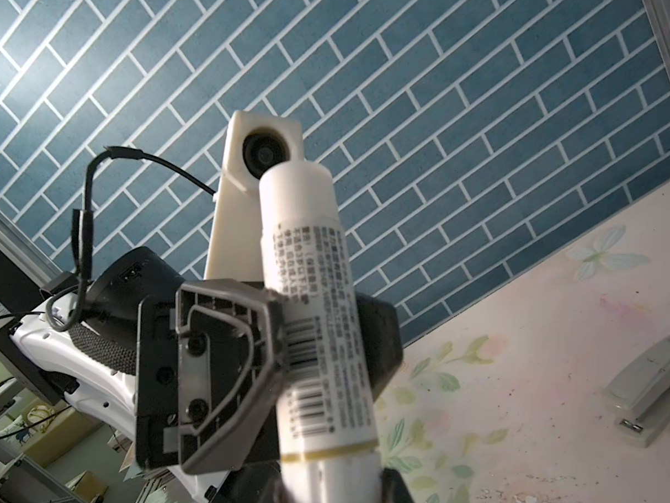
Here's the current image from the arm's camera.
How far forward along the gripper's axis does the grey stapler at x=658, y=388 sit relative to the gripper's fingertips? No need to be exact.
About 19 cm
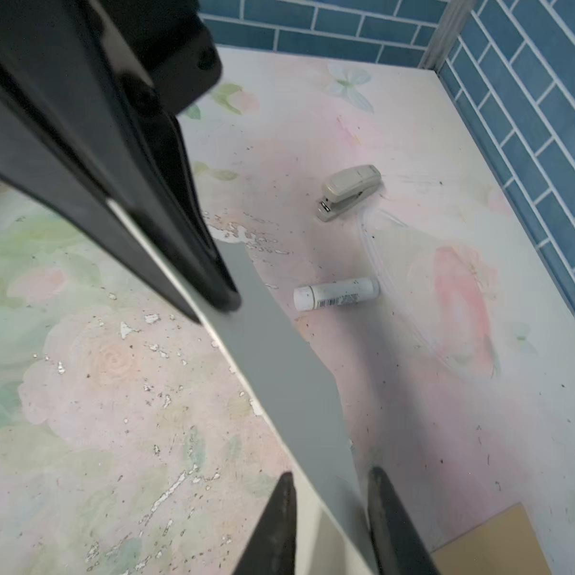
How far forward along the gripper's axis does the grey stapler at x=349, y=192 sit relative to the gripper's fingertips? No need to be exact.
About 36 cm
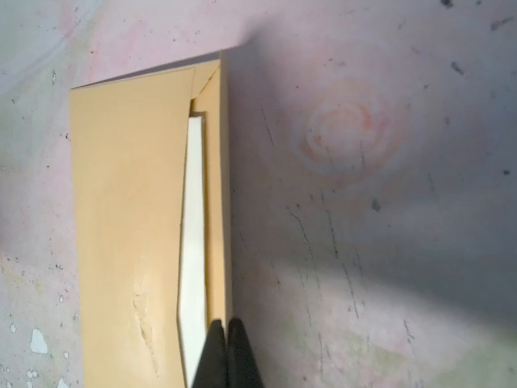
How far forward along the gripper's axis does the pale strip at x=195, y=236 sit relative to the gripper's fingertips? No need to be exact.
About 4 cm
